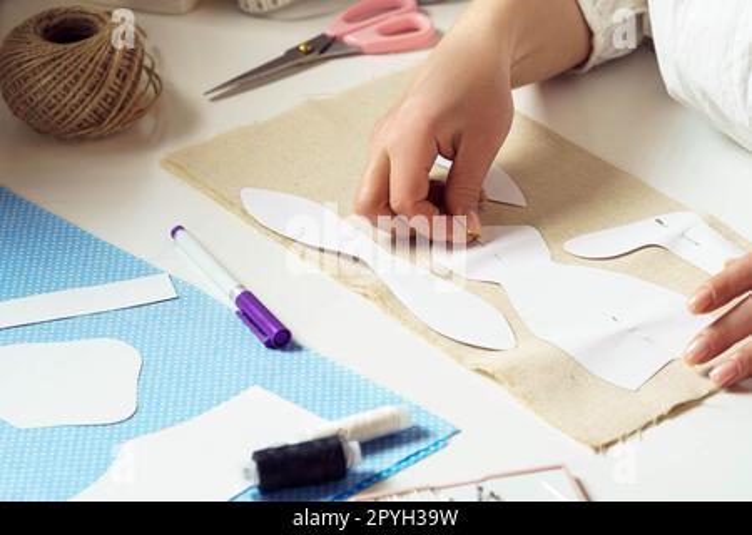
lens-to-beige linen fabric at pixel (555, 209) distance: 1.48 metres
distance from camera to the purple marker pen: 1.39 metres
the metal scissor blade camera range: 1.68 metres
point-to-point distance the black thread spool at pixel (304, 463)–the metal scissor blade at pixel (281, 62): 0.53 metres
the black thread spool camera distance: 1.24 metres
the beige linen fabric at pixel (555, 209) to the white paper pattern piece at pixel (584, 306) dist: 0.13 metres
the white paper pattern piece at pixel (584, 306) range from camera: 1.37 metres
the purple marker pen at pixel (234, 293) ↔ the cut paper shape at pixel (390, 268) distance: 0.12 metres
